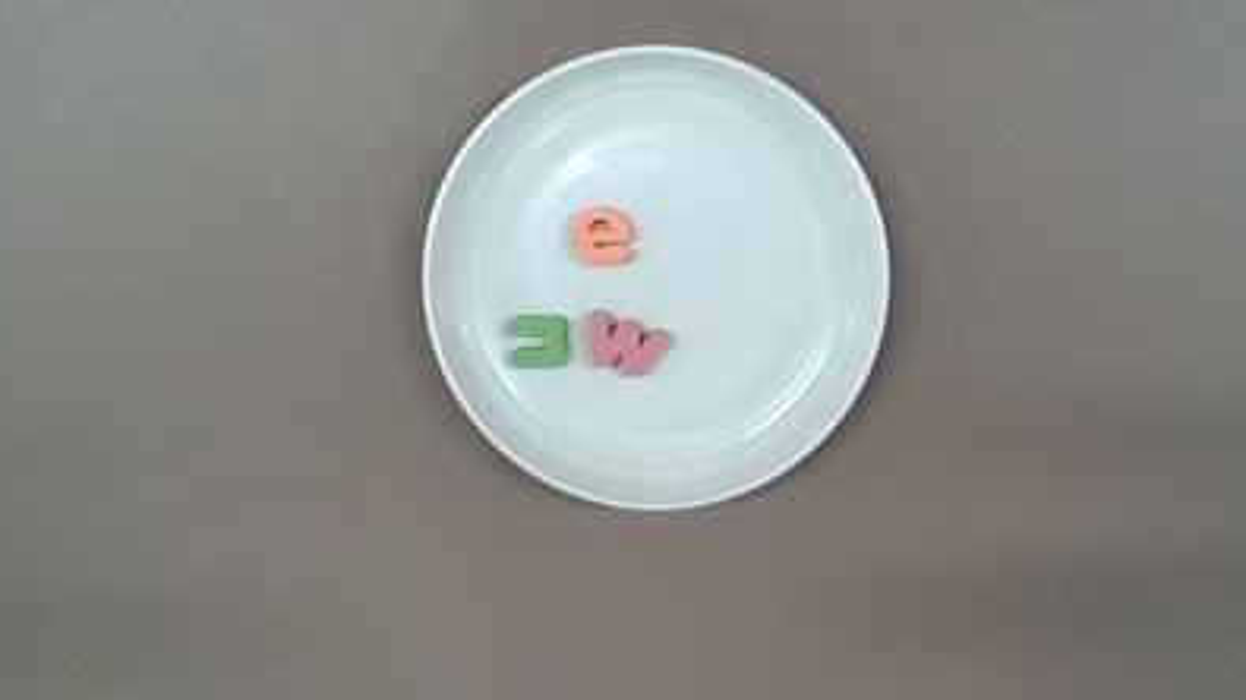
> For a two-finger grasp, how wide is the beige plate?
around 20.1 centimetres
> Quick one: depth of the beige plate?
around 52.4 centimetres
